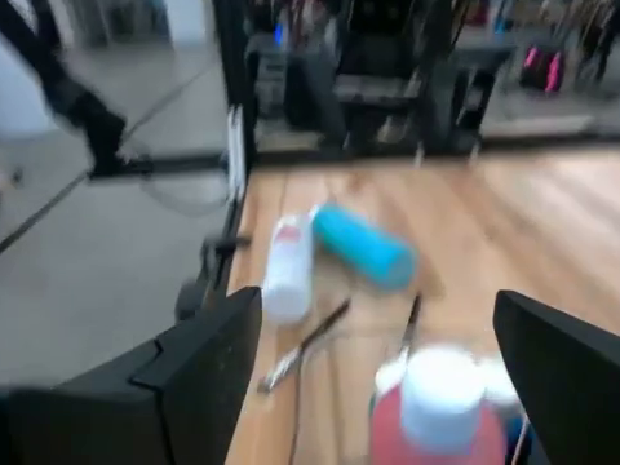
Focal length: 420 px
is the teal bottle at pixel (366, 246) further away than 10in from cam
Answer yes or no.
Yes
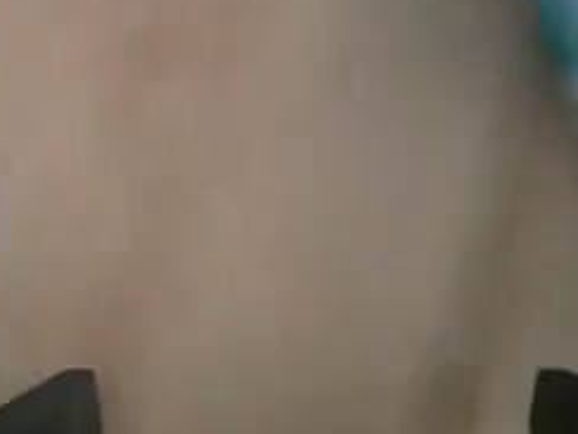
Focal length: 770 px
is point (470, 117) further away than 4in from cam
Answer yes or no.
Yes
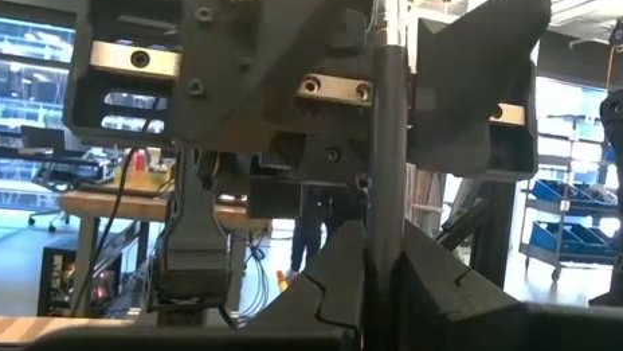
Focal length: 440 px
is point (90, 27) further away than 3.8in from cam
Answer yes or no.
Yes
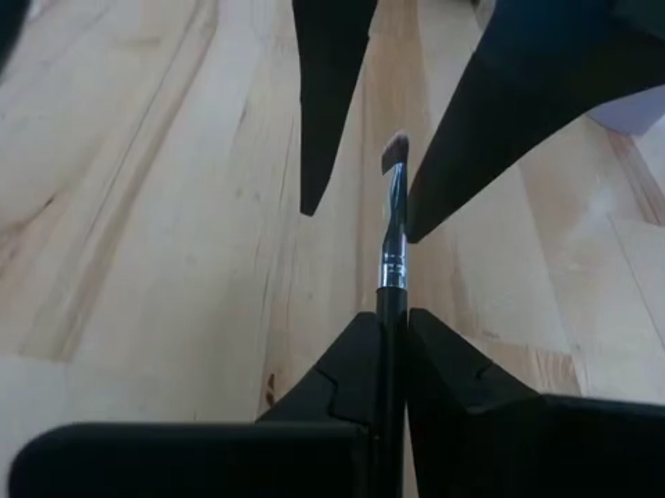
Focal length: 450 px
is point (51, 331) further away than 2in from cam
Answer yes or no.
Yes
